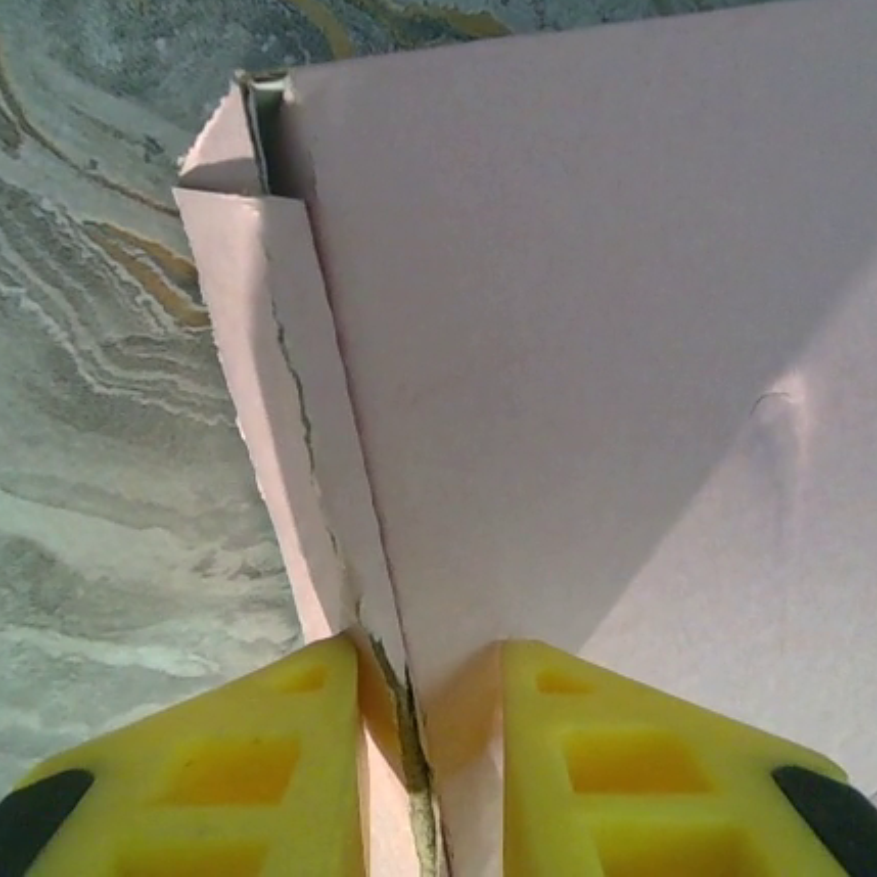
**Question:** Is the gripper going to be short of the paper box at 638,340 even after moving 4.5cm in the direction it points? Return a boolean.
**Answer:** False

**Question:** Determine the lateral and vertical displacement of the end effector required to align it with the paper box at 638,340 in the gripper's own frame. Answer in a sentence.
**Answer:** Before approaching the paper box at 638,340, the arm must first move 2.5cm right and 3.6cm up.

